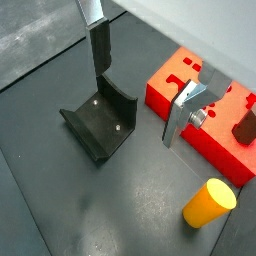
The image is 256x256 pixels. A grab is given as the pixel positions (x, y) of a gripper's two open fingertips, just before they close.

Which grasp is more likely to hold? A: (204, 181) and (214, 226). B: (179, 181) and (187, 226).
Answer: A

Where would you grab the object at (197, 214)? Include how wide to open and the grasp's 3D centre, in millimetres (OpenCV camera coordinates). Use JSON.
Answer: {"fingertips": [[203, 172], [217, 238]], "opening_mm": 65, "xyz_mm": [114, 76, 209]}

